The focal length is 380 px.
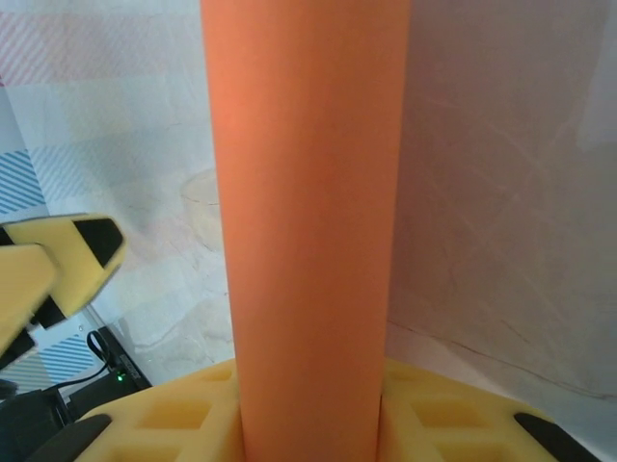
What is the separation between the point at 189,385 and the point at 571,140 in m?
0.08

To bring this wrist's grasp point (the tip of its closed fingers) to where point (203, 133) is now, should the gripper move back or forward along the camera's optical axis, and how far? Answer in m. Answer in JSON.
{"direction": "forward", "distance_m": 0.057}

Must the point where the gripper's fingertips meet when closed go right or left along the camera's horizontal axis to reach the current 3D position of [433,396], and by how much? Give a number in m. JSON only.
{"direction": "right", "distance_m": 0.022}

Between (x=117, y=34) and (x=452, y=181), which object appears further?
(x=117, y=34)

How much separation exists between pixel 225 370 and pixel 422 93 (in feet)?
0.24

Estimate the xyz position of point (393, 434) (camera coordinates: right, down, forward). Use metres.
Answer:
(0.014, 0.032, 0.060)

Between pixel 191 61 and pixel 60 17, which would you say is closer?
pixel 191 61

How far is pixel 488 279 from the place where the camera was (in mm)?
83

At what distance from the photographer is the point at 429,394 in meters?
0.07

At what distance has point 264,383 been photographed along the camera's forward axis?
5.8 cm

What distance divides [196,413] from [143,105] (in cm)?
15.8

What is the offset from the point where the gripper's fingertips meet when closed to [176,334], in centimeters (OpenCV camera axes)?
(-9.3, 3.9, 18.0)

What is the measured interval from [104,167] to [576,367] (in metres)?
0.28

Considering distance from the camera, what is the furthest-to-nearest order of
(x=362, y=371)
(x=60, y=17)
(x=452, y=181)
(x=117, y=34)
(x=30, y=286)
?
(x=60, y=17)
(x=117, y=34)
(x=30, y=286)
(x=452, y=181)
(x=362, y=371)

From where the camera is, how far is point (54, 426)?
36.7cm

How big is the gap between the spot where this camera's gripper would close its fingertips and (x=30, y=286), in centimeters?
11.2

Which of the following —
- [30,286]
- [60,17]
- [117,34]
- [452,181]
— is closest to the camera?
[452,181]

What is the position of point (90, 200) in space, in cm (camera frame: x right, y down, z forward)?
(-18.7, -2.8, 33.0)

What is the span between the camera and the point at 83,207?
0.36 meters

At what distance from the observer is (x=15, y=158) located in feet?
1.69

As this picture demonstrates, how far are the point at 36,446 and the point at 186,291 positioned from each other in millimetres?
272

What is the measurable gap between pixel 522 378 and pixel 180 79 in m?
0.15

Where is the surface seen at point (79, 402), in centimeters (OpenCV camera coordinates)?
(-23.7, 18.0, 39.6)

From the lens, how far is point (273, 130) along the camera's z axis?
0.154 ft

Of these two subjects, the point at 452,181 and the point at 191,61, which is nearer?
the point at 452,181

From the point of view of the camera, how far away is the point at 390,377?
7.7cm

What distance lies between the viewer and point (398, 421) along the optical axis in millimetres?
61
